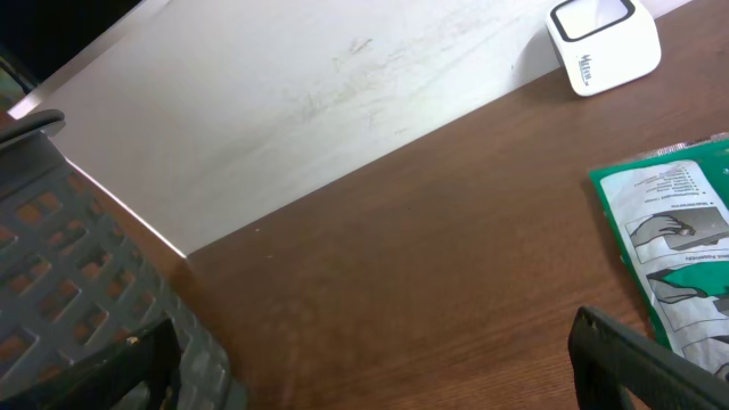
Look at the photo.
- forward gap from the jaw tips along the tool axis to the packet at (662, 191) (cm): 17.1
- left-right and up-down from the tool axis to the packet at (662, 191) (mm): right 214, down 35
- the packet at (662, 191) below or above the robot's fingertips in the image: above
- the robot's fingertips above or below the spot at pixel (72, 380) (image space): above
